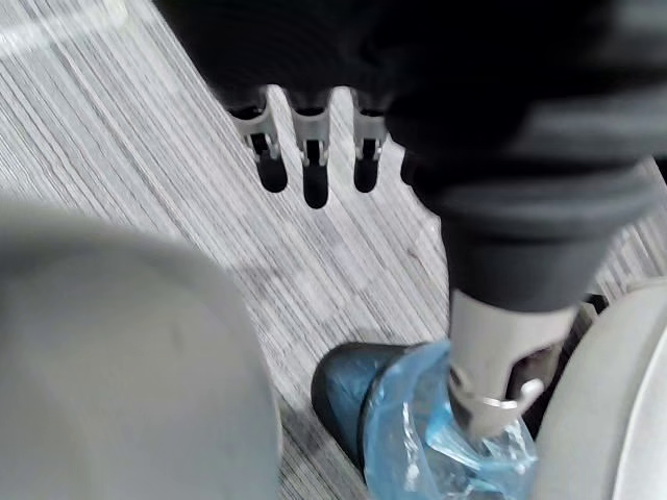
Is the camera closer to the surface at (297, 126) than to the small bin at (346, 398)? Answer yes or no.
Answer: yes
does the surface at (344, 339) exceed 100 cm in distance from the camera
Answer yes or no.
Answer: no
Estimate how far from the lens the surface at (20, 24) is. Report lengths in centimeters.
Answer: 47.0 cm
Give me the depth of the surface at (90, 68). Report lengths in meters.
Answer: 0.503 m
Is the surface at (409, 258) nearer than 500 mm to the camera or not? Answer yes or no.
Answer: no
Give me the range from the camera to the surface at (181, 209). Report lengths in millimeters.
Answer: 529 mm
